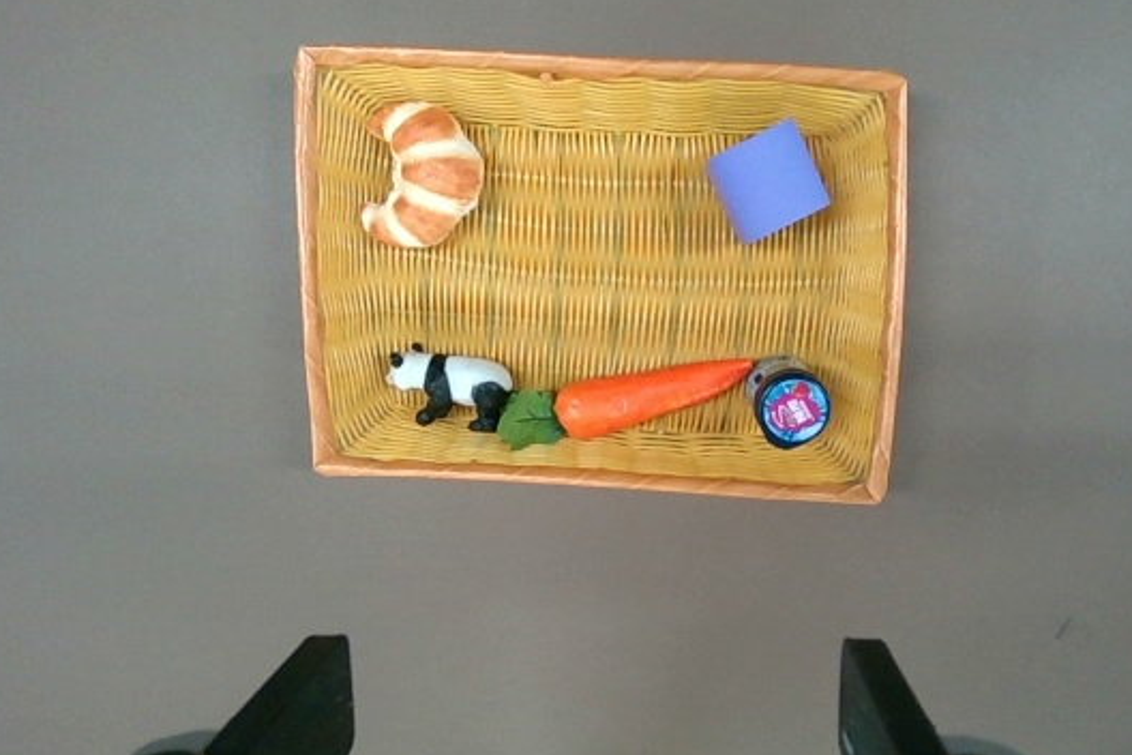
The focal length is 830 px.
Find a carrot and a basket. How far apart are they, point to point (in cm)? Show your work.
Carrot: pixel (590, 408), depth ≈ 59.0 cm
Basket: pixel (594, 262), depth ≈ 60.8 cm
Offset in the image plane ≈ 10.6 cm
Depth offset = 60.8 − 59.0 = 1.8 cm
Straight-line distance = √(offset in the image plane² + depth offset²) = √(10.6² + 1.8²) = 10.8 cm
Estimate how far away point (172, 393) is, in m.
0.630
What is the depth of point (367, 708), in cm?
66.2
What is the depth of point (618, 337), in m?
0.614
